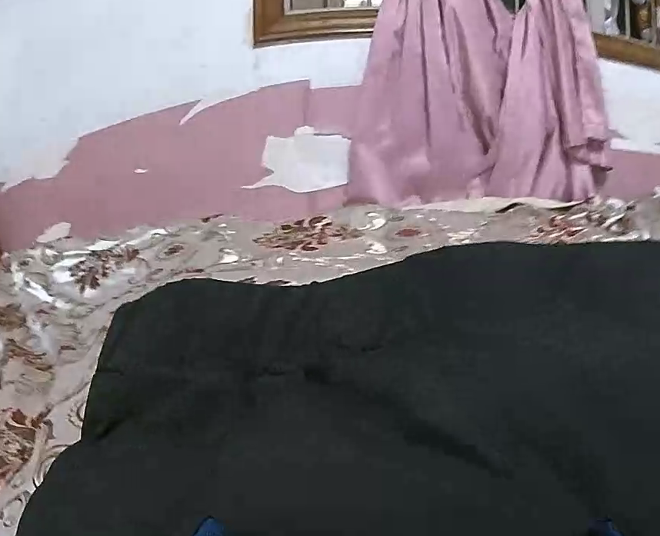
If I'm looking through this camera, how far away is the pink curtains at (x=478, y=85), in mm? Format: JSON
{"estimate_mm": 1100}
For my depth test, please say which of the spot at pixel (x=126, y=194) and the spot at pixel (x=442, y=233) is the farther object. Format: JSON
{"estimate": "spot at pixel (x=126, y=194)"}
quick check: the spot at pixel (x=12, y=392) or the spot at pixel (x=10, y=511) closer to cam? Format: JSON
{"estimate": "spot at pixel (x=10, y=511)"}
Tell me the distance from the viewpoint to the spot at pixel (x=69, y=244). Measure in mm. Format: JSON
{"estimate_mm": 1021}
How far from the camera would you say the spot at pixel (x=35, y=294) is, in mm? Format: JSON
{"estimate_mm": 899}
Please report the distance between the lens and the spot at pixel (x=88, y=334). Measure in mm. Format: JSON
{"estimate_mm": 679}
